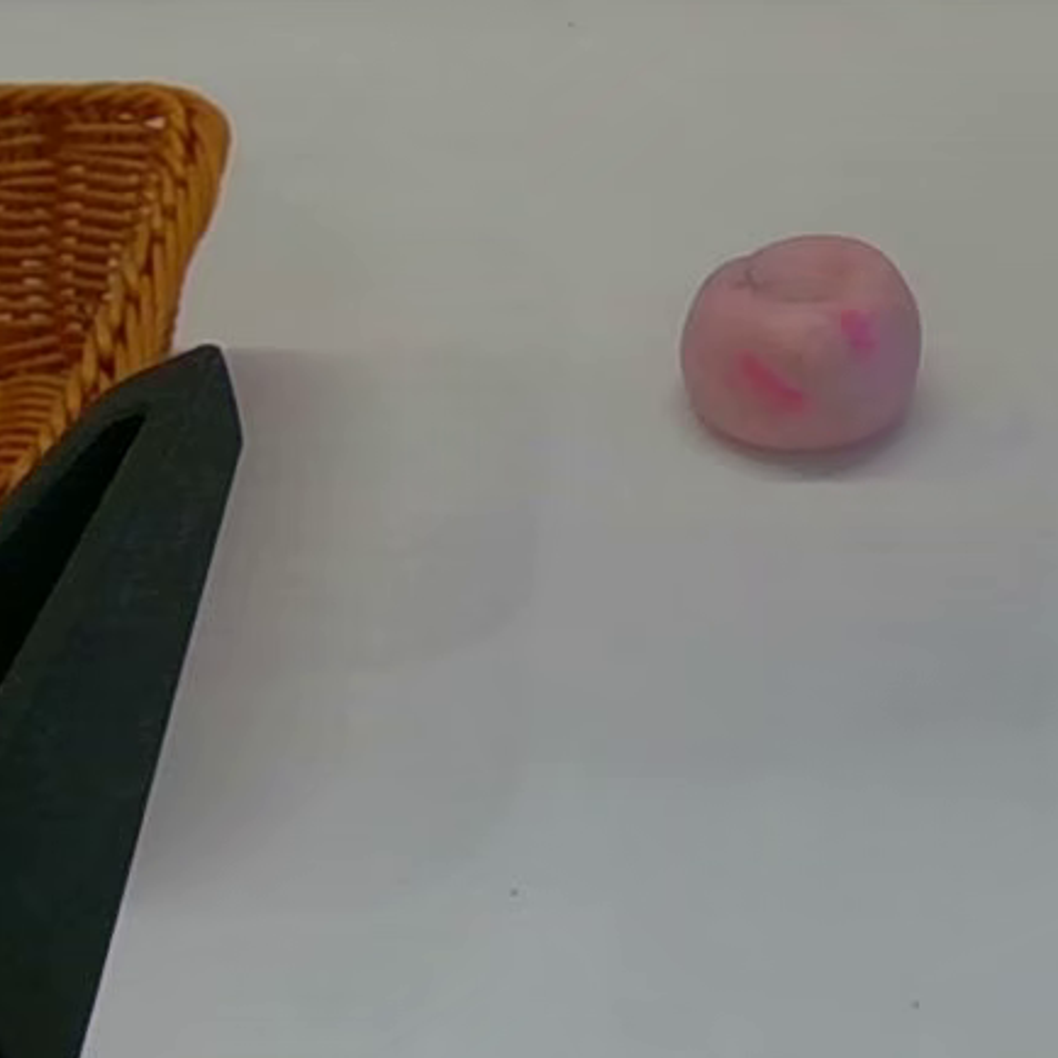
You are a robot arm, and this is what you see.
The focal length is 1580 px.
As far as I can tell, the pale-pink peach is 15 inches from the camera.
